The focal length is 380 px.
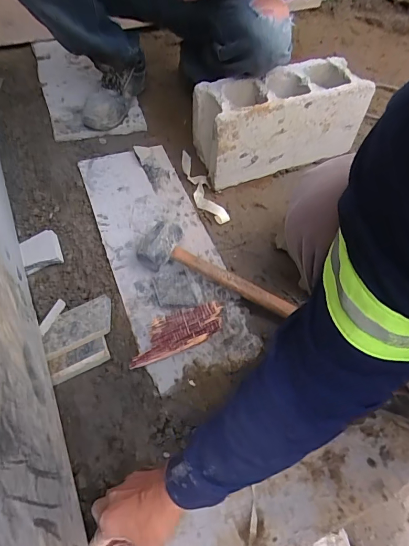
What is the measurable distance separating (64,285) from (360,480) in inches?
24.68

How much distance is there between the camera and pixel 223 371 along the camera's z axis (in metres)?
0.665

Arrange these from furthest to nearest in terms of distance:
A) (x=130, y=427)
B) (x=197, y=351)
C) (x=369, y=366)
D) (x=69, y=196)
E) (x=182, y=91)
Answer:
(x=182, y=91) → (x=69, y=196) → (x=197, y=351) → (x=130, y=427) → (x=369, y=366)

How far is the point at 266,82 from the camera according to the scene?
0.850 metres

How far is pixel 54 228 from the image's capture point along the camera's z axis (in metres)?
0.843

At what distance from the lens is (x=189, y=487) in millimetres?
417

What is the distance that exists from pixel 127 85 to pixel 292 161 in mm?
494

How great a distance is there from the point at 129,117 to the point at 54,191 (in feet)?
1.027

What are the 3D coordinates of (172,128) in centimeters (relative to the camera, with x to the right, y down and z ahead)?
(-9.4, -42.2, 109.8)

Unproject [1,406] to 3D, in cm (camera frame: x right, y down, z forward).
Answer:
(-19.7, 12.9, 37.0)

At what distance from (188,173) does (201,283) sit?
0.339 meters

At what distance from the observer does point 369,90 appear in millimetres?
879

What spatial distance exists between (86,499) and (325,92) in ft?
2.957

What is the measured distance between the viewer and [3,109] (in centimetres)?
102.6

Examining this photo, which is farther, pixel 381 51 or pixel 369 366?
pixel 381 51

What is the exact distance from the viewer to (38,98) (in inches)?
42.55

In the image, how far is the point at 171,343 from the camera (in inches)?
26.35

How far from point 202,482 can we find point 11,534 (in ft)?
0.599

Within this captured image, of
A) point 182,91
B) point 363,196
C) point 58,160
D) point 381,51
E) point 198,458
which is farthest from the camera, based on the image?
point 381,51

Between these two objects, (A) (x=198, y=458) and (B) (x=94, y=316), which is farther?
(B) (x=94, y=316)

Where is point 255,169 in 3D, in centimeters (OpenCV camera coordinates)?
(12.4, -25.0, 91.2)

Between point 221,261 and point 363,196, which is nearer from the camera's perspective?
point 363,196

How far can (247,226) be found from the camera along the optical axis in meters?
0.864
